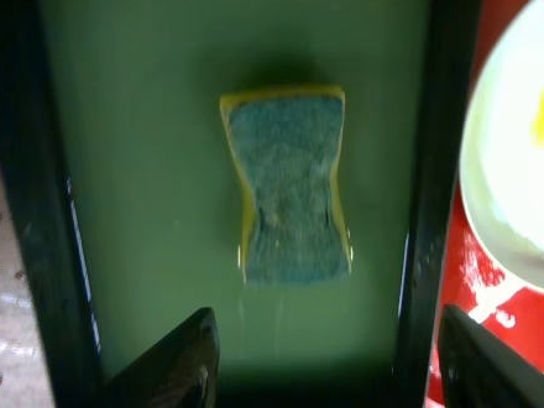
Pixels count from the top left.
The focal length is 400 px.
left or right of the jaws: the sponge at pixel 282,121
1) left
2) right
1
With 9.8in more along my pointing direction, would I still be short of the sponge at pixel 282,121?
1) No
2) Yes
1
